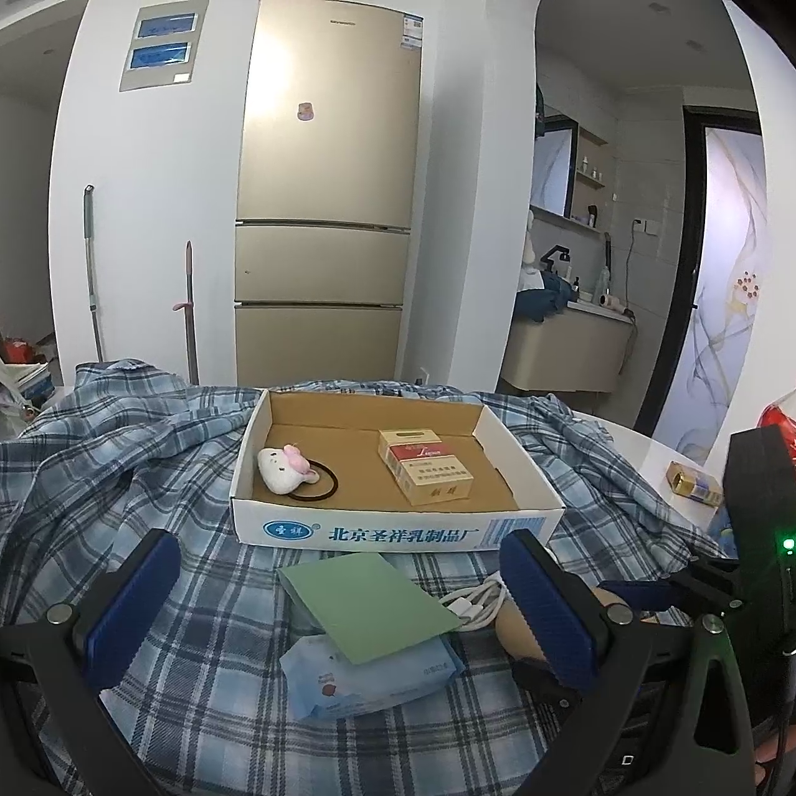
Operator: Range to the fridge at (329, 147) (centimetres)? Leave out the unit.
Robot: 90.0
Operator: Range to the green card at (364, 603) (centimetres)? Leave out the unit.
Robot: 19.4
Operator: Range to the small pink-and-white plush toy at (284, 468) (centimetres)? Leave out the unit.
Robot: 29.5
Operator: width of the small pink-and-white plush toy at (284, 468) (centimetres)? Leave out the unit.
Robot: 3.8
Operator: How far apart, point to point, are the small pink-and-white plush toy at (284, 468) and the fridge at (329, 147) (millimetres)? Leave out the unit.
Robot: 1022
